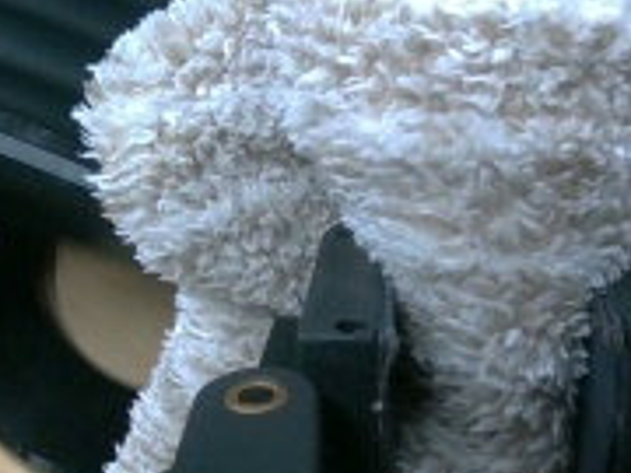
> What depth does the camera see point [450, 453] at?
9.0 cm
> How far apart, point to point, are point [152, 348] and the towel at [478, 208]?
23.2 cm
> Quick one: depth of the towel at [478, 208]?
8.6 cm
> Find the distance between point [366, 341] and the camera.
7.6 cm
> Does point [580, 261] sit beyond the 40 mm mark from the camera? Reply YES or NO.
YES
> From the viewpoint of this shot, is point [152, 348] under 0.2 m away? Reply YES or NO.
NO
